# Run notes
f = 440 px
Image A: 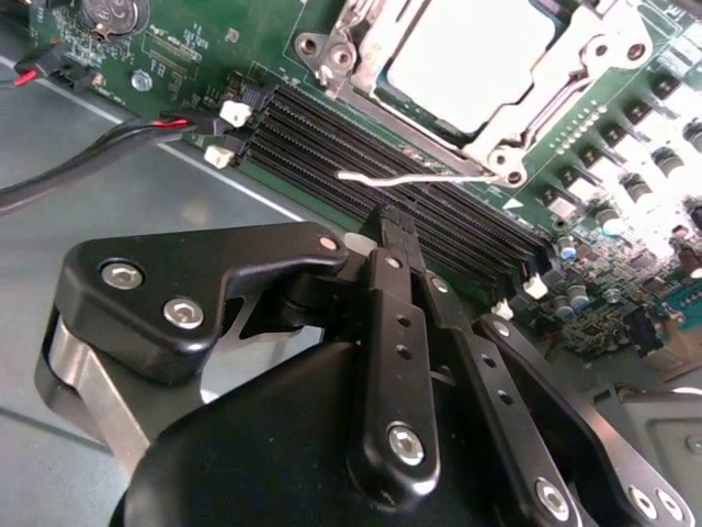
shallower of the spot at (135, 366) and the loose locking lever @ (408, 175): spot at (135, 366)
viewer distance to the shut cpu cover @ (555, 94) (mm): 147
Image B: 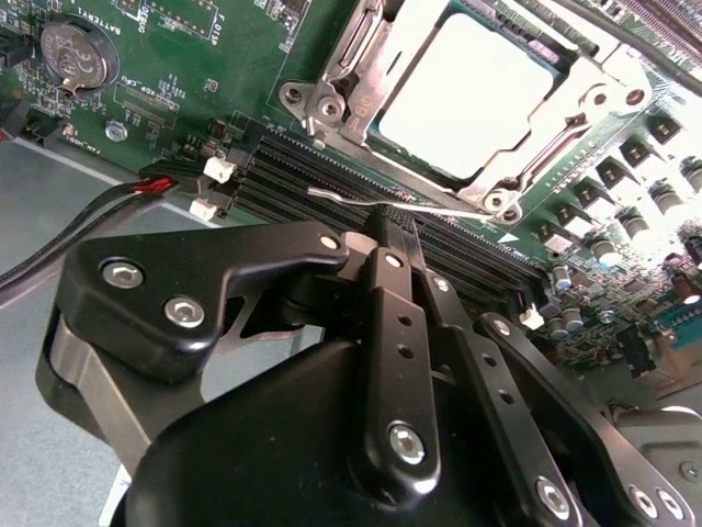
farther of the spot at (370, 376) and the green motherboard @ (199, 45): green motherboard @ (199, 45)
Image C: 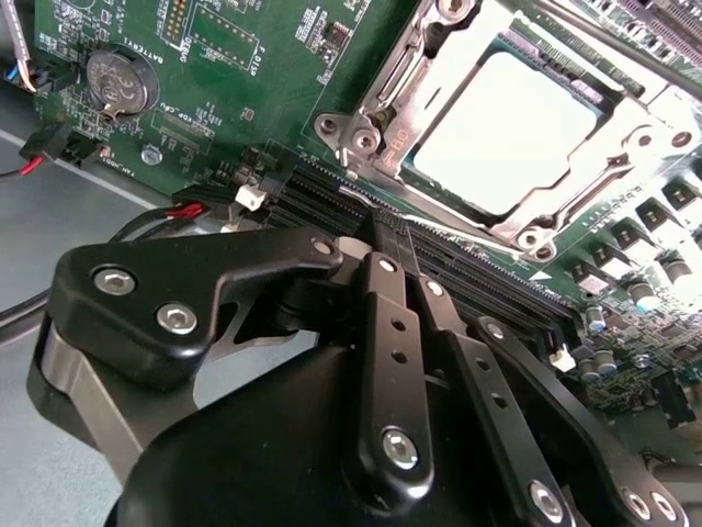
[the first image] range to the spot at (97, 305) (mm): 67
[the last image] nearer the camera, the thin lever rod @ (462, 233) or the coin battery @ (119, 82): coin battery
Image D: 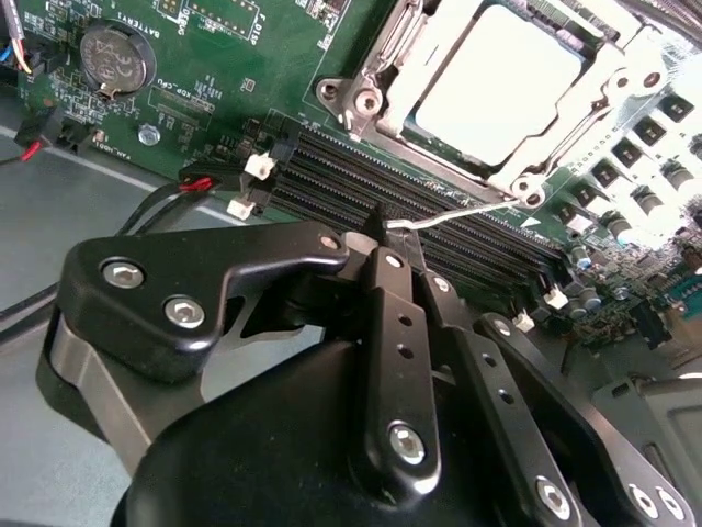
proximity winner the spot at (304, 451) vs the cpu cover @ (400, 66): spot at (304, 451)
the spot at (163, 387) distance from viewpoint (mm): 69
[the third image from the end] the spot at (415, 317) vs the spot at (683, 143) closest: spot at (415, 317)
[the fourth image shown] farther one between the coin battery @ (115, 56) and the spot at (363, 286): coin battery @ (115, 56)
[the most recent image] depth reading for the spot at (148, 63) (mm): 140
